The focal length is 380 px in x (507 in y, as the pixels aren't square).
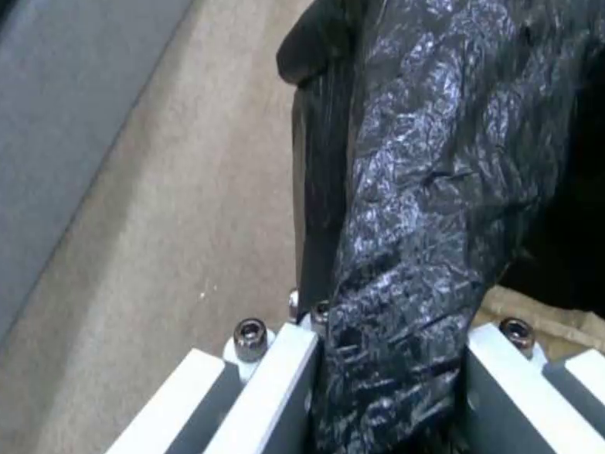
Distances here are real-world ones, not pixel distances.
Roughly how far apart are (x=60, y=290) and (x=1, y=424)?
11.7cm

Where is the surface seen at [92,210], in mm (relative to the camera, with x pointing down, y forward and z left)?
(-16, 504, 271)

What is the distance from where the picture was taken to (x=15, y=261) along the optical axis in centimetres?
43.8

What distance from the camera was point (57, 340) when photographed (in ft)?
1.480

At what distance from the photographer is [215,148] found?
20.19 inches

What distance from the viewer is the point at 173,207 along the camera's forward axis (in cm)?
49.1

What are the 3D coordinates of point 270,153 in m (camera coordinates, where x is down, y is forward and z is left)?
(-0.072, 0.499, 0.041)

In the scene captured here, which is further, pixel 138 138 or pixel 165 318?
pixel 138 138

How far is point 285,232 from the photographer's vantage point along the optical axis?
1.508 feet

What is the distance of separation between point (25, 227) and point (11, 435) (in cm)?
16.8

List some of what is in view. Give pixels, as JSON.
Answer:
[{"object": "black bag", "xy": [447, 168]}]

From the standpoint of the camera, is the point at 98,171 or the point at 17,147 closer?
the point at 17,147

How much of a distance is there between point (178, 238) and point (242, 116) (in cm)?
15.1

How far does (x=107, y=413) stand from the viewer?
0.417 metres

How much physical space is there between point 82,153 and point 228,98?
190 mm

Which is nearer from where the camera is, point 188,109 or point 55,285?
point 55,285

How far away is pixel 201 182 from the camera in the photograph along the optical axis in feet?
1.634

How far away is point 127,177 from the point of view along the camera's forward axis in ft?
1.688
